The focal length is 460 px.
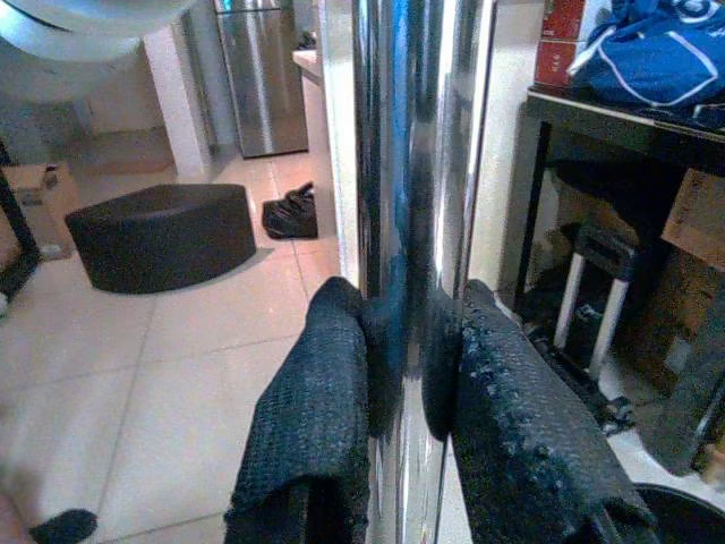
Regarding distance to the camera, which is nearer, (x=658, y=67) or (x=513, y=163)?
(x=658, y=67)

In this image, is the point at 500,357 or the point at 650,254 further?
the point at 650,254

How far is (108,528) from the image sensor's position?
916 millimetres

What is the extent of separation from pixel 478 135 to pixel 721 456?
107.3 centimetres

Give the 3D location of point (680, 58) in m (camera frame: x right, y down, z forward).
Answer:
(0.589, -0.386, 0.842)

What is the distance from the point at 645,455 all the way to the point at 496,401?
110.2cm

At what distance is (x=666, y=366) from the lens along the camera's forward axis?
3.303 feet

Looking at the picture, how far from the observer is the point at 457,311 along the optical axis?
7.7 centimetres

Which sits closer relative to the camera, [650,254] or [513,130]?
[650,254]

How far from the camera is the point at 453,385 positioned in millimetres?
81

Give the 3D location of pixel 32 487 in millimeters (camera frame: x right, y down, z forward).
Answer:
(-742, 497, 1018)

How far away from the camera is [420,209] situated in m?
0.071

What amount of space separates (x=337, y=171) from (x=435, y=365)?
116.0 cm

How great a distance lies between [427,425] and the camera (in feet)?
0.273

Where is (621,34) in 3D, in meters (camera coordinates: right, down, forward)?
(0.519, -0.465, 0.909)

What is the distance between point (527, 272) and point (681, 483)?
60.6 centimetres

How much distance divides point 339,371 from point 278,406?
0.035ft

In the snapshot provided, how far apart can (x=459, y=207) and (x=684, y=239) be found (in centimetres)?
101.7

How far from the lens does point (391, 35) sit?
0.065 m

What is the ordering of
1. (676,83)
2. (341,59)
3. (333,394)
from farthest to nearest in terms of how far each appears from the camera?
(341,59) > (676,83) > (333,394)

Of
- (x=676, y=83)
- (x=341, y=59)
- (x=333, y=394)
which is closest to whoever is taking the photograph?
(x=333, y=394)

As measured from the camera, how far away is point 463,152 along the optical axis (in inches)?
2.78

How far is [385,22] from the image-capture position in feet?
0.214
